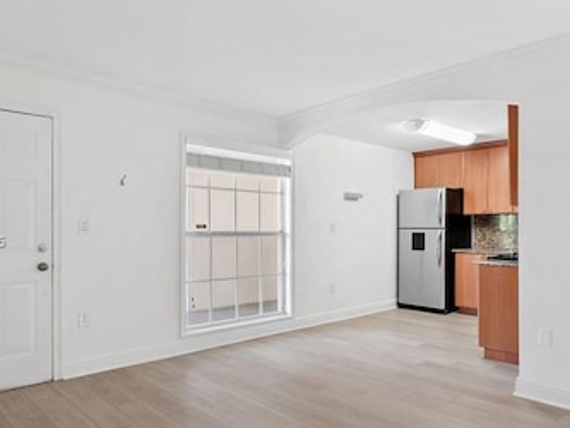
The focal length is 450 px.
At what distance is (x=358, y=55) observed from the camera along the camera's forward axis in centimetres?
346

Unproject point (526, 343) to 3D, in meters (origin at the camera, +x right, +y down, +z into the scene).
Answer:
(1.76, 0.94, 3.07)

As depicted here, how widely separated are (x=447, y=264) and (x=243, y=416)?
4.39 metres

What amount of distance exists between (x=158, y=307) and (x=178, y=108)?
1922mm

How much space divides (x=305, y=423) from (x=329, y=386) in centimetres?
70

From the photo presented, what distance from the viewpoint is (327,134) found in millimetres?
5985

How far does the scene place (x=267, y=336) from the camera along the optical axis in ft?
16.9

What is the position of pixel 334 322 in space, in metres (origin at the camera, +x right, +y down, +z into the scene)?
(0.68, 1.44, 5.84)

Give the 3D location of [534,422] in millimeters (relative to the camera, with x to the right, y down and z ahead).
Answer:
(1582, 1313, 2630)

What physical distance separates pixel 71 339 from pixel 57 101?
6.37 feet

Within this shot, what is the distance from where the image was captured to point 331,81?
4.06m

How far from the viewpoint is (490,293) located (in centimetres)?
405

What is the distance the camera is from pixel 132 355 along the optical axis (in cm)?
421

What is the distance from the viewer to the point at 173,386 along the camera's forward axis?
3577 millimetres

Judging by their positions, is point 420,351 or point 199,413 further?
point 420,351

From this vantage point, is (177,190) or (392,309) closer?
(177,190)

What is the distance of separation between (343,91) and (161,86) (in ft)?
5.43

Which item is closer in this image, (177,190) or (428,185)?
(177,190)

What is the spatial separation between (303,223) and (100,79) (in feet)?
8.73

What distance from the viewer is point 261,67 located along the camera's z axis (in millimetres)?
3798

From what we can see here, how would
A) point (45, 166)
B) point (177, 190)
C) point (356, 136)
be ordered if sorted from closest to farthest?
1. point (45, 166)
2. point (177, 190)
3. point (356, 136)

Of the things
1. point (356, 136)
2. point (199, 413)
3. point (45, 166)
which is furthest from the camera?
point (356, 136)

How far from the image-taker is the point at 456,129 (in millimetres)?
5542
